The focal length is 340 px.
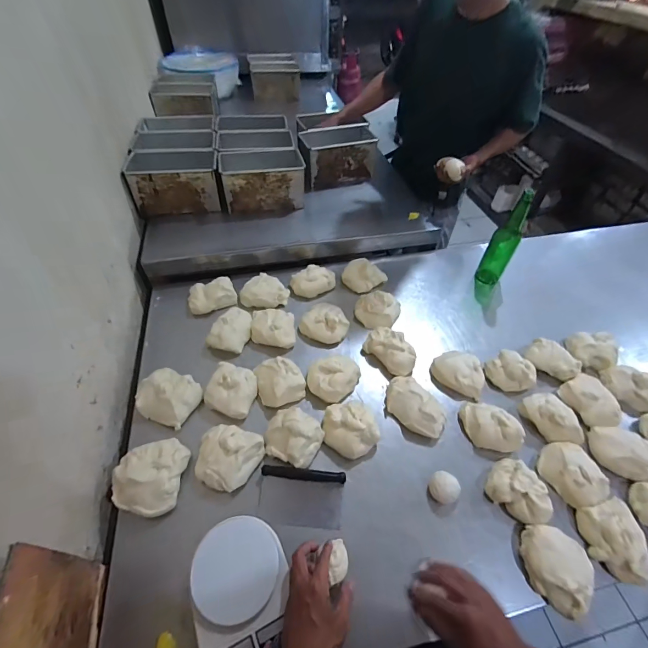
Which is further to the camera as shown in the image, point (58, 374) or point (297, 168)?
point (297, 168)

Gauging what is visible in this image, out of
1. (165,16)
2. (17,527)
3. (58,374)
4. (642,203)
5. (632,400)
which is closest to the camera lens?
(17,527)

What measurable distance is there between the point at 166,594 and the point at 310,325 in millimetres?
591

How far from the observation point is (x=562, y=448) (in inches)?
26.31

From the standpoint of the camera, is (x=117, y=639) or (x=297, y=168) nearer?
(x=117, y=639)

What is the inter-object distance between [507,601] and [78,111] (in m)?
1.334

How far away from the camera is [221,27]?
76.85 inches

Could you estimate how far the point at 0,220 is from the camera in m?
0.517

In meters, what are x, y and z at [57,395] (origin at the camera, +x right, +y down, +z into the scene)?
(-0.456, 0.122, 0.581)

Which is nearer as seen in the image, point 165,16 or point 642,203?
point 165,16

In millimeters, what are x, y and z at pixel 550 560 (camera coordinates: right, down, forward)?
(373, 390, 559)

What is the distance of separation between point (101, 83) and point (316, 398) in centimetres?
105.4

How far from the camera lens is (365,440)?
0.677 m

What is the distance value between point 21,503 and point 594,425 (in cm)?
104.0

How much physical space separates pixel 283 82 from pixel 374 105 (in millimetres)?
853

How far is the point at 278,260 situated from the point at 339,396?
1.711 ft

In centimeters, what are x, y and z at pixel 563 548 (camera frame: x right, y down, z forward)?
(40.6, 38.0, 57.5)

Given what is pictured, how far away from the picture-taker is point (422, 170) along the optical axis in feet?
4.094

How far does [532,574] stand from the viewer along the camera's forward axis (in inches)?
22.21

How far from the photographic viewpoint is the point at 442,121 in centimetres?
110.1

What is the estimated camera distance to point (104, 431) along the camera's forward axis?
0.686 metres

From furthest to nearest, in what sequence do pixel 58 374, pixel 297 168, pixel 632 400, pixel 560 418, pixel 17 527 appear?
pixel 297 168 → pixel 632 400 → pixel 560 418 → pixel 58 374 → pixel 17 527

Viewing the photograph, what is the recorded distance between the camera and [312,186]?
4.137 feet
